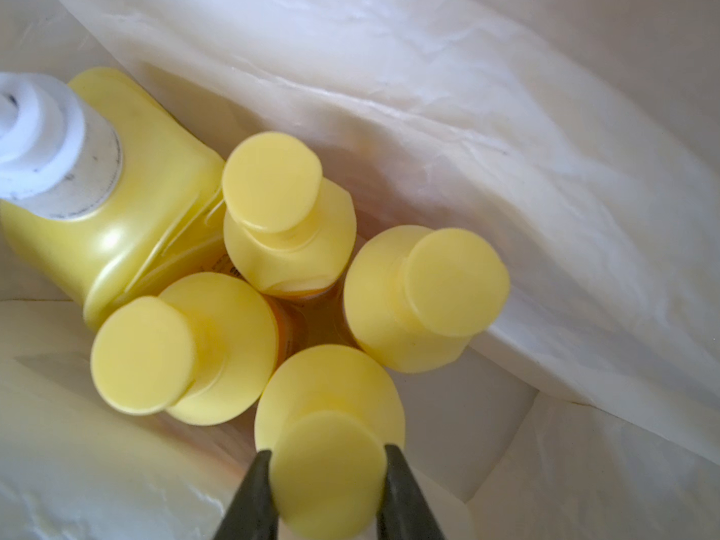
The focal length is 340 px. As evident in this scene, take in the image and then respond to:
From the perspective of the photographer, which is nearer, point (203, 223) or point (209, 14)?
point (209, 14)

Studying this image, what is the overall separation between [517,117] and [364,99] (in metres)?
0.043

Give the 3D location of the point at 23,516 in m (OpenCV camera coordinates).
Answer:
(-0.090, 0.062, 0.082)

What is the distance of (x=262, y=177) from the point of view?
0.299 feet

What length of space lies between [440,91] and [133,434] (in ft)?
0.464

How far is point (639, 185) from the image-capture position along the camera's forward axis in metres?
0.081

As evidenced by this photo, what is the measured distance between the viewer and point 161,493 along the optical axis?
0.105 m

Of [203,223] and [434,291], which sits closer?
[434,291]

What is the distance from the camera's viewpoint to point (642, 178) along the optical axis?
3.14 inches

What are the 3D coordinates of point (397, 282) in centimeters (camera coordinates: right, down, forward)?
(1.0, 0.3, 10.0)

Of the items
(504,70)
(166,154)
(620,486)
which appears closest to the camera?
(504,70)

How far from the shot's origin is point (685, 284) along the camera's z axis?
91 mm

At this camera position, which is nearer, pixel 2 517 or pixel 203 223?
pixel 2 517

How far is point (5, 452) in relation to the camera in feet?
0.286

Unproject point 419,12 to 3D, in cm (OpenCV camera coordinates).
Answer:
(1.2, -5.0, 7.3)

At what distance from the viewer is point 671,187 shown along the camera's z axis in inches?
3.03

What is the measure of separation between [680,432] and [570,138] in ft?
0.579

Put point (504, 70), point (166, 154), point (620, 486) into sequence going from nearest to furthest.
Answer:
1. point (504, 70)
2. point (166, 154)
3. point (620, 486)

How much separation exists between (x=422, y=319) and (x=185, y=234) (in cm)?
9.0

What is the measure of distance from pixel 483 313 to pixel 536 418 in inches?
10.54

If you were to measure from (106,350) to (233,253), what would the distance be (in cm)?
5.5

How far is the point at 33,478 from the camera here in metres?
0.088

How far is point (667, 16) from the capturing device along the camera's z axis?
0.189 feet
